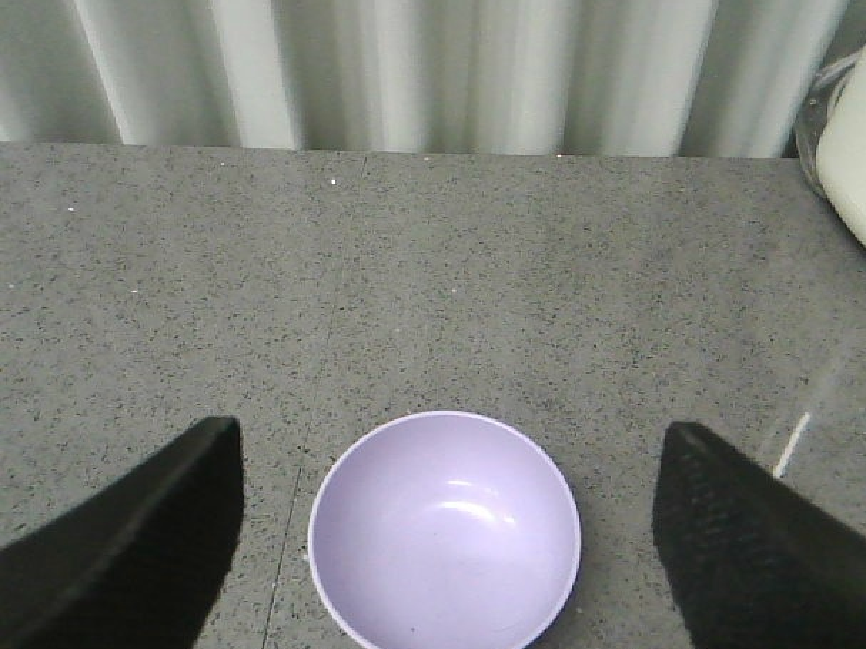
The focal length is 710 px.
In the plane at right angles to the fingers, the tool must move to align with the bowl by 0.3 centimetres left and 19.2 centimetres down.
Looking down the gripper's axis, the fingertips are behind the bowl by 22.5 centimetres.
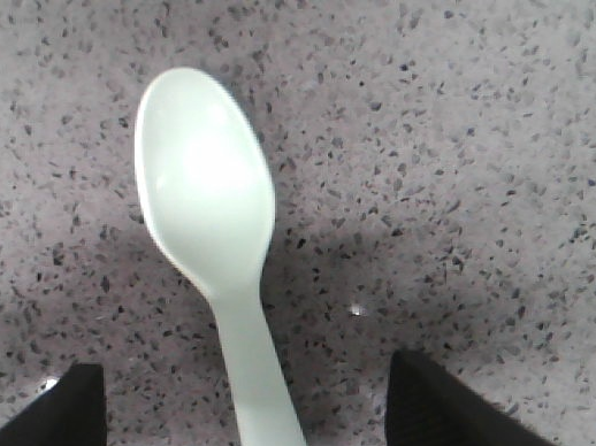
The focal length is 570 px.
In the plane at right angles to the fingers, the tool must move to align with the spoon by 0.9 centimetres left and 3.6 centimetres up.
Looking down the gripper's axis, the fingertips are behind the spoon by 3.8 centimetres.
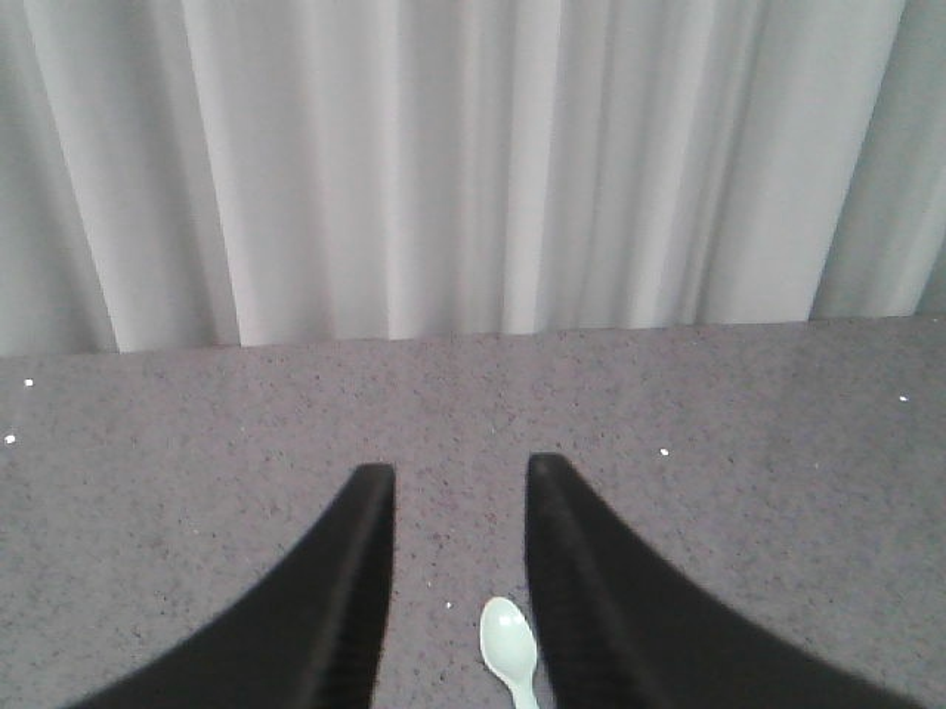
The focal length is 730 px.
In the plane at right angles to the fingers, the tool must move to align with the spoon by 3.5 centimetres right and 26.7 centimetres down.
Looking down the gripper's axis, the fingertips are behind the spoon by 24.0 centimetres.
